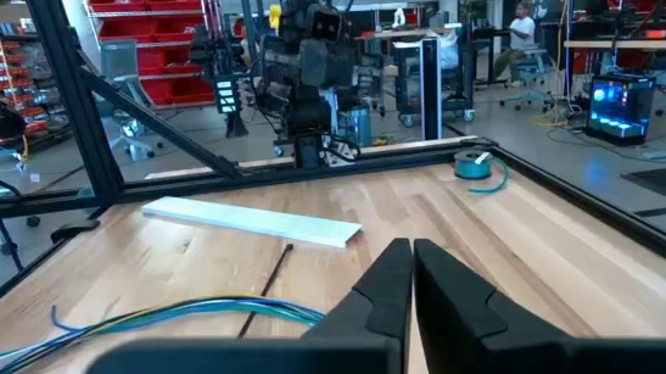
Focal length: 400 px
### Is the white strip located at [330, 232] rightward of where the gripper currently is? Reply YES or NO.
NO

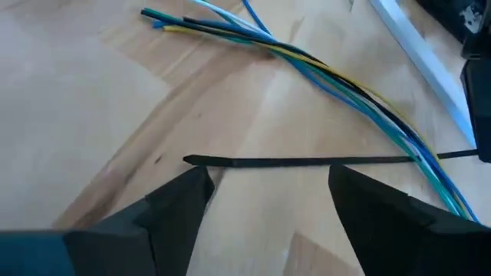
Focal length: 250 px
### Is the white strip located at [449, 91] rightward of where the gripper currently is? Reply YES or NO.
YES

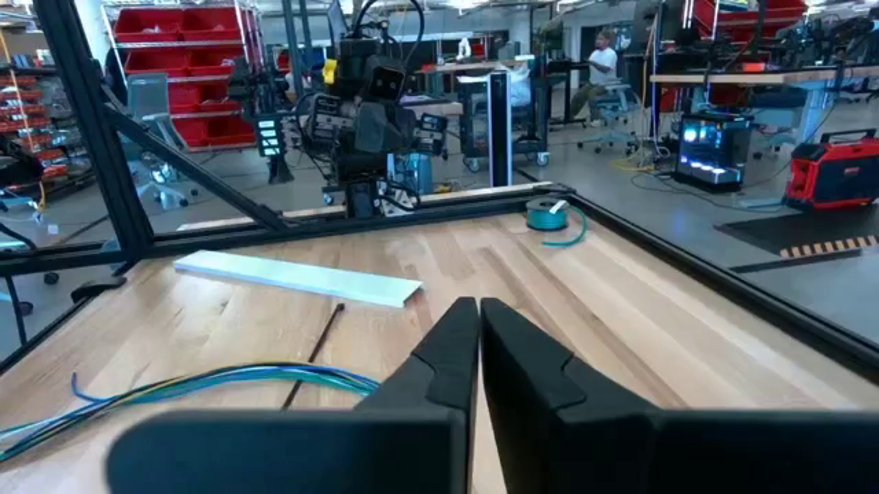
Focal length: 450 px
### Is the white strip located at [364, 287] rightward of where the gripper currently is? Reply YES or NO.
NO

